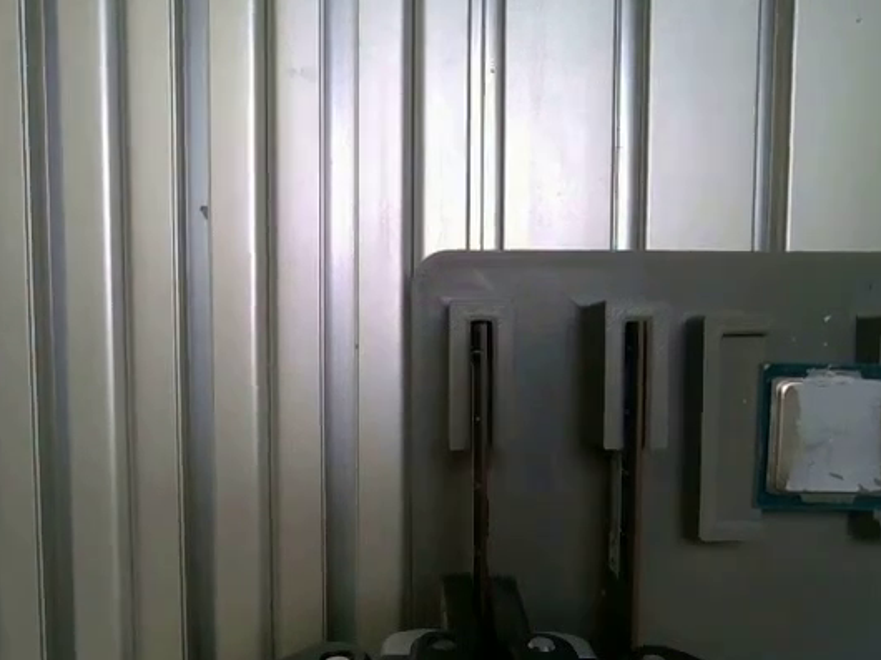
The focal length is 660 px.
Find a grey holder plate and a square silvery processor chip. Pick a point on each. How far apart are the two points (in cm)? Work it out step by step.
Grey holder plate: pixel (562, 286), depth ≈ 16.9 cm
Square silvery processor chip: pixel (831, 434), depth ≈ 16.3 cm
Offset in the image plane ≈ 7.6 cm
Depth offset = 16.9 - 16.3 = 0.6 cm
Straight-line distance = √(offset in the image plane² + depth offset²) = √(7.6² + 0.6²) = 7.6 cm
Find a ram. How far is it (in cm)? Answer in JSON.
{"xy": [481, 469], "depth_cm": 16.6}
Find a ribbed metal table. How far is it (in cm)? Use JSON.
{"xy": [115, 321], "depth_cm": 17.8}
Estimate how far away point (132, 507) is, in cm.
18.2
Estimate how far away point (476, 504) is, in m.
0.167
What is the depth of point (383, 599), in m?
0.183
